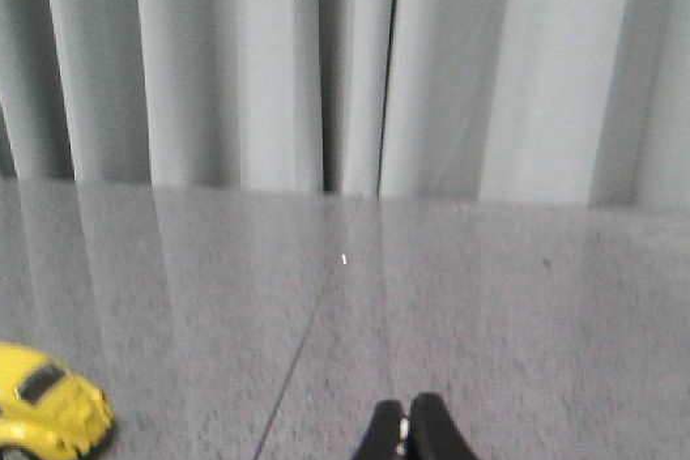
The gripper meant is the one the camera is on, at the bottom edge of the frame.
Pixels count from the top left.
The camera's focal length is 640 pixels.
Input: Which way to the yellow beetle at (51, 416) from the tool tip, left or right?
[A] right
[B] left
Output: [B] left
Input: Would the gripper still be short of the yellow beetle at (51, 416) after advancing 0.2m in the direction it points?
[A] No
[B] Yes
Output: [A] No
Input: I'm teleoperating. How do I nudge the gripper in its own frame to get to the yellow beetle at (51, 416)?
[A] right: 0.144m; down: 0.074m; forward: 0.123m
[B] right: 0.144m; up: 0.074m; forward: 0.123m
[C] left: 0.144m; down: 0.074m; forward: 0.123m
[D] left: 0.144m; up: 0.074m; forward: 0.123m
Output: [C] left: 0.144m; down: 0.074m; forward: 0.123m
